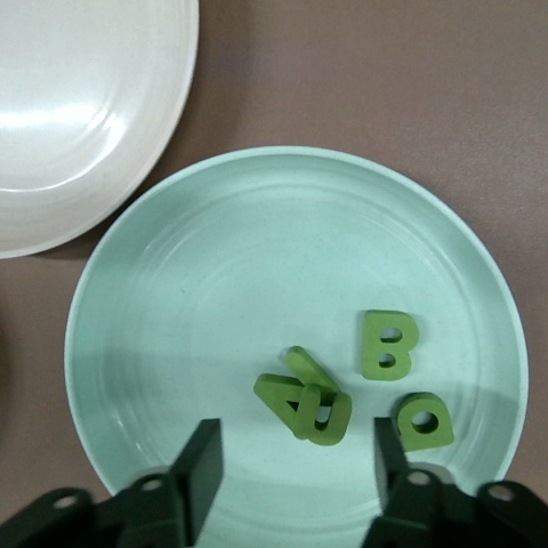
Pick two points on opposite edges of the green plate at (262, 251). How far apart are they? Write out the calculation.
True size ≈ 19.5 cm
Edges: (66, 347), (524, 347)
Size in pixels = 524 - 66 = 458 px
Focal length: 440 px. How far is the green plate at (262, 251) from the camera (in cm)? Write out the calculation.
Depth = focal length × true size / size in pixels = 440 × 19.5 / 458 = 18.7 cm
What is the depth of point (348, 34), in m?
0.188
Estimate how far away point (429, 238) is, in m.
0.187
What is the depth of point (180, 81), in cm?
17.9
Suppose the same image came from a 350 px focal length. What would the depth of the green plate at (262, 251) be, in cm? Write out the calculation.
Depth = focal length × true size / size in pixels = 350 × 19.5 / 458 = 14.9 cm
